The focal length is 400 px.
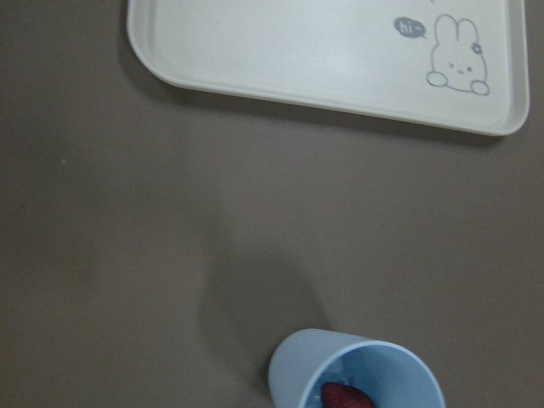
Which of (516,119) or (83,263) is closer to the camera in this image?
(83,263)

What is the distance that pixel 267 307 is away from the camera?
0.254 meters

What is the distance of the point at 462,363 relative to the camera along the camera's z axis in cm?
29.1

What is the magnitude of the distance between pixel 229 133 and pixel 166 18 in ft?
0.277

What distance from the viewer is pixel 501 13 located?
13.27 inches

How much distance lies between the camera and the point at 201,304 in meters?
0.244

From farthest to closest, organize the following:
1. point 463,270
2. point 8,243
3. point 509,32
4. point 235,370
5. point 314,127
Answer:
point 509,32 → point 463,270 → point 314,127 → point 235,370 → point 8,243

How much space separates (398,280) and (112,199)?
199mm

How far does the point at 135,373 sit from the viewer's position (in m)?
0.229

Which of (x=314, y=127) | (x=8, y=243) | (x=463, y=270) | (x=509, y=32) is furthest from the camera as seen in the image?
(x=509, y=32)

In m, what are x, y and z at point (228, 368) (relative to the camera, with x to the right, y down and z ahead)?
(-0.027, 0.100, 0.243)

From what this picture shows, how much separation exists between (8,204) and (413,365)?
0.231m

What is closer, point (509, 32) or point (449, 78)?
point (449, 78)

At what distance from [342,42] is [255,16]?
6.7 cm

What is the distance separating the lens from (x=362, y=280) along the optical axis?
0.275m

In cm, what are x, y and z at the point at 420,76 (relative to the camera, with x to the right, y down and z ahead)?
(11.4, -10.0, 30.6)

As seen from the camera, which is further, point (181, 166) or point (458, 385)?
point (458, 385)

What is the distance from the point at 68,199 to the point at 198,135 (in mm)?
86

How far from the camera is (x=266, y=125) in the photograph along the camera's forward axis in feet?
0.878

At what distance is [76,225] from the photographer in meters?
0.229

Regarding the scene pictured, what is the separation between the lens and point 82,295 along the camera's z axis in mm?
226

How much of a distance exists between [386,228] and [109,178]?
189 mm

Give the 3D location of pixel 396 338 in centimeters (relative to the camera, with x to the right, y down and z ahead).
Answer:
(8.7, 9.3, 27.8)
